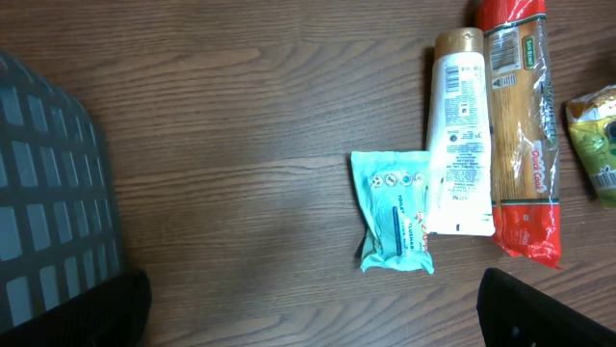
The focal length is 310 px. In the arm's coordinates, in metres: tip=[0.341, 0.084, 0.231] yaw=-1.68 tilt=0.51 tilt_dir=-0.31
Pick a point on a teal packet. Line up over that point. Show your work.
Teal packet: pixel (390, 173)
Spot straight below the gripper: (283, 216)
Error right in the image ≈ 0.110 m
Error up in the image ≈ 0.046 m
Image right, in the arm's axes = (cos(yaw), sin(yaw)) = (cos(-1.68), sin(-1.68)) = (-0.109, -0.994)
Image up, in the arm's axes = (-sin(yaw), cos(yaw)) = (0.994, -0.109)
Move = error right × image right + error up × image up = 0.110 × (-0.109, -0.994) + 0.046 × (0.994, -0.109) = (0.034, -0.114) m
New position = tip + move = (0.341, 0.084) + (0.034, -0.114) = (0.375, -0.030) m
Distance to move = √(0.034² + (-0.114)²) = 0.119 m
Already lined up (within 0.02 m)? 0.119 ≥ 0.02, so no
